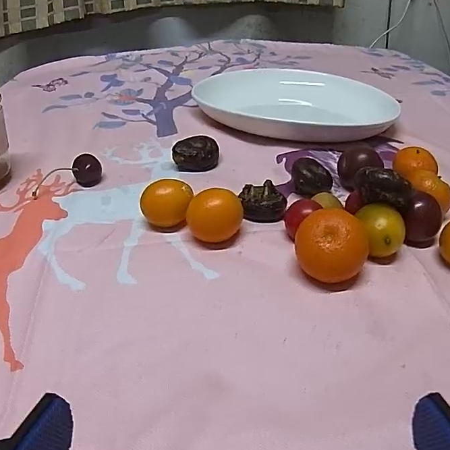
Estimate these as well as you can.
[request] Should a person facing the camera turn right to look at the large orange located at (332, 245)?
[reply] no
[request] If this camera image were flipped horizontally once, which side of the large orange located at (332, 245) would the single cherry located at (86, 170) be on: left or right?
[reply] right
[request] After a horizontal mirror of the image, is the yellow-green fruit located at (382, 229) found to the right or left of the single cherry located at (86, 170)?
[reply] left
